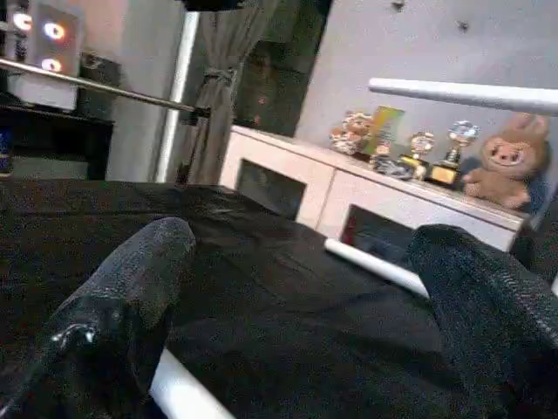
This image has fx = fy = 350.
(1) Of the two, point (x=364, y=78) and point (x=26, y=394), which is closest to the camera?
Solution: point (x=26, y=394)
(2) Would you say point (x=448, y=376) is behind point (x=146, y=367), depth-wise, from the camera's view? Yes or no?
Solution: yes
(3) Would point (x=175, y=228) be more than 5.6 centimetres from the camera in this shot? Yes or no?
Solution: yes
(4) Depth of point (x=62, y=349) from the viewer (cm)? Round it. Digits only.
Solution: 5
